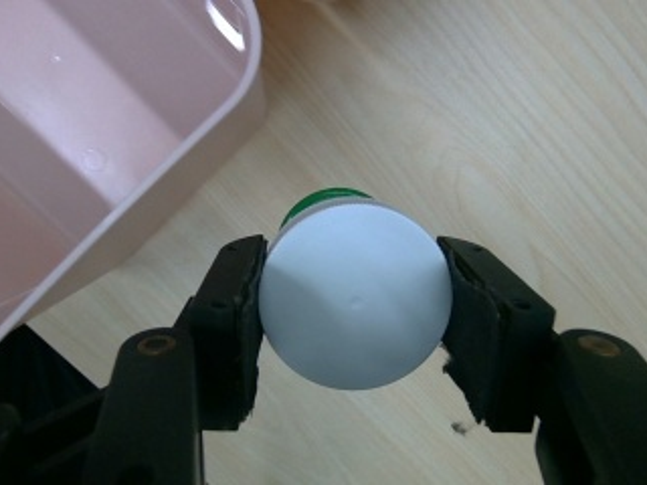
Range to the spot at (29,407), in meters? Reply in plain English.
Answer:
Roughly 0.290 m from the viewpoint.
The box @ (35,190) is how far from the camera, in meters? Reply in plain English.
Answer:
0.247 m from the camera.
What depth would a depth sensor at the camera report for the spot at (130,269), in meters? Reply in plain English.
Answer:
Somewhere near 0.259 m.
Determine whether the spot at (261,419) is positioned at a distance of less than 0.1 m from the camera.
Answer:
No.
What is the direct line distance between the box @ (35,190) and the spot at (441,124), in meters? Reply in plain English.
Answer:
That's roughly 0.239 m.
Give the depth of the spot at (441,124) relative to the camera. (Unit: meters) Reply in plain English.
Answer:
0.261 m from the camera.
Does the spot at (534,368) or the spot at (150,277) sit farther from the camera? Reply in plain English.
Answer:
The spot at (150,277), by depth.
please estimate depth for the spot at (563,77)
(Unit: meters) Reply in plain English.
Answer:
It's about 0.261 m away.
